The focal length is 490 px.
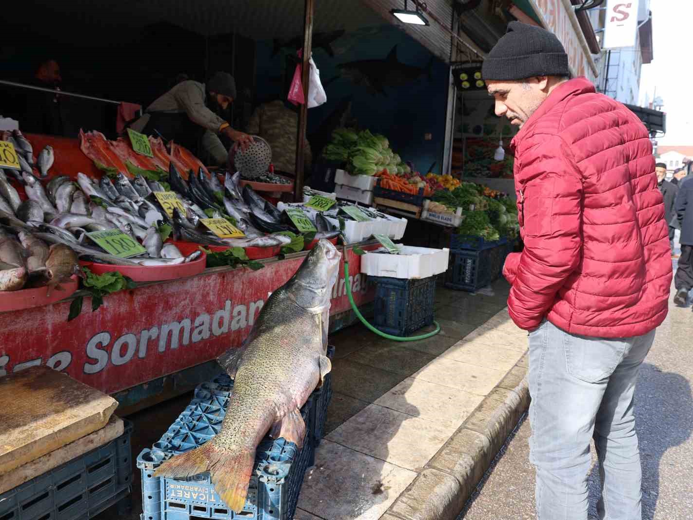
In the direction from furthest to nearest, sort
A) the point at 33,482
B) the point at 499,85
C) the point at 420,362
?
1. the point at 420,362
2. the point at 499,85
3. the point at 33,482

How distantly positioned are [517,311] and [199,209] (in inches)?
117

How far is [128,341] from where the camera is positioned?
2996 millimetres

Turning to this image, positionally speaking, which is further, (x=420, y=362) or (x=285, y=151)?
(x=285, y=151)

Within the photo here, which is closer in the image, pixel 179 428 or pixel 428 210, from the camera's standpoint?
pixel 179 428

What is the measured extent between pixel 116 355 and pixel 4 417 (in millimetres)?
997

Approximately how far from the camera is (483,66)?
7.37 ft

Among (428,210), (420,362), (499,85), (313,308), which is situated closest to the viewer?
(499,85)

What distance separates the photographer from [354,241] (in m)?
5.30

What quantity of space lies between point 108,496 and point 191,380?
126cm

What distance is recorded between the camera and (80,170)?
4.09 m

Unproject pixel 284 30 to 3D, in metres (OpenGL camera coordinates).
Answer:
(-1.33, 4.88, -10.35)

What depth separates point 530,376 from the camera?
2361mm

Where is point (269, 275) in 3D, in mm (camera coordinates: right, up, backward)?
(-646, -129, -4103)

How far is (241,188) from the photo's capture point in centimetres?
508

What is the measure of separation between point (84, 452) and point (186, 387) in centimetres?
140

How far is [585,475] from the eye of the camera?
225 centimetres

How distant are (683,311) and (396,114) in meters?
7.14

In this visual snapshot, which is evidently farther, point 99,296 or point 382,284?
point 382,284

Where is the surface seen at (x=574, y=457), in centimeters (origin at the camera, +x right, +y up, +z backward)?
(102, -89, -222)

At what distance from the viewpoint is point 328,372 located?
8.81 feet

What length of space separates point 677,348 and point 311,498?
5.60m

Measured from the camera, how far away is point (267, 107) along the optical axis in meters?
8.65
